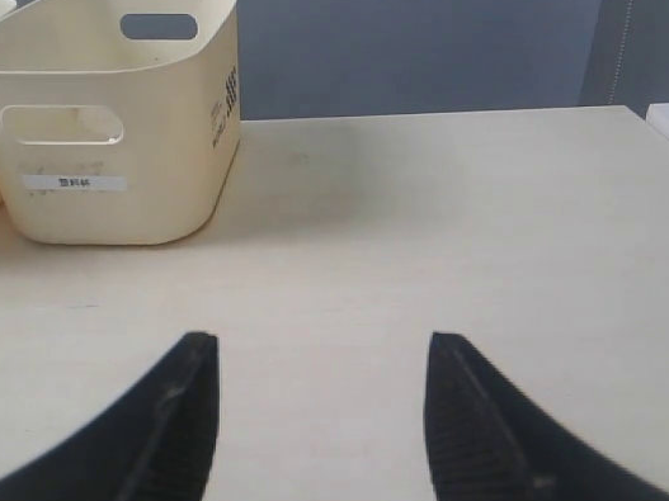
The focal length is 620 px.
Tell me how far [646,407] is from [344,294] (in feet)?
0.616

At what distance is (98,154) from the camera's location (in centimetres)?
42.1

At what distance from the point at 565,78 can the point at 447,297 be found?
0.695 metres

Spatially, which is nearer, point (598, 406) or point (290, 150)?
point (598, 406)

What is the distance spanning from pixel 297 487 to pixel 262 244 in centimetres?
21.0

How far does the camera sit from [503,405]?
0.092 m

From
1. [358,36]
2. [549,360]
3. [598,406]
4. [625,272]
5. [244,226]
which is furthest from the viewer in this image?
[358,36]

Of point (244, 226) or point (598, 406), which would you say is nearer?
point (598, 406)

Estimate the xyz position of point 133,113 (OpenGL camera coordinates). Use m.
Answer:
(-0.131, 0.090, -0.403)

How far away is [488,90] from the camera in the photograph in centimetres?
98.2

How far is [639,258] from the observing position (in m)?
0.458

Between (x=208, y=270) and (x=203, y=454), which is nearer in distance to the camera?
(x=203, y=454)

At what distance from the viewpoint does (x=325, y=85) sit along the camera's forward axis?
38.05 inches

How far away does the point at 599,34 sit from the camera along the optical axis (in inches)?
36.90

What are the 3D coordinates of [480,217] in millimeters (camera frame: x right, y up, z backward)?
(118, 27, -506)

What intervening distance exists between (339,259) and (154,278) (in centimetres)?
13.3

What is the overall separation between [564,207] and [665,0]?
49.4 cm

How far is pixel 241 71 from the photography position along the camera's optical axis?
949mm

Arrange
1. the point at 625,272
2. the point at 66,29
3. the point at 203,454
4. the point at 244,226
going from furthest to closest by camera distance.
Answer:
the point at 66,29 > the point at 244,226 > the point at 625,272 > the point at 203,454

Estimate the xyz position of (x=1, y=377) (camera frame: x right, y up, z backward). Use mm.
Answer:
(-193, -73, -370)

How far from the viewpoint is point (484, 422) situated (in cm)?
8.8

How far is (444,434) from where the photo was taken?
0.354 ft

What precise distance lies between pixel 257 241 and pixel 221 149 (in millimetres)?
96
